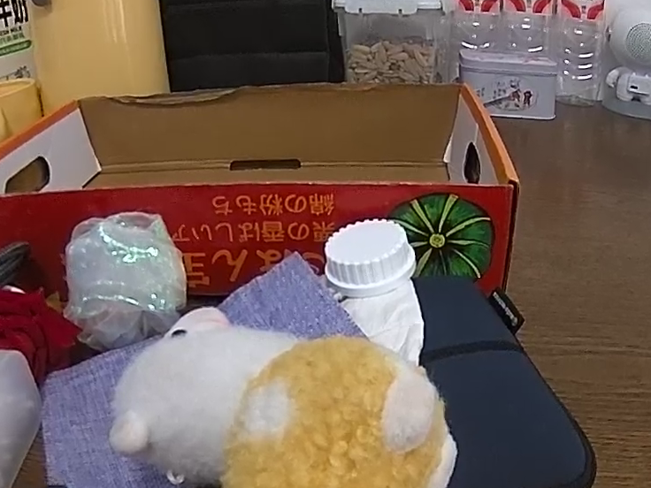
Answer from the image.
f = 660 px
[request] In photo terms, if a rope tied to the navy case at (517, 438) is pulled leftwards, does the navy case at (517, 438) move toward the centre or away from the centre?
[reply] Toward the centre.
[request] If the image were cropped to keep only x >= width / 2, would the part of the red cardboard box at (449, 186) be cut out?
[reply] No.
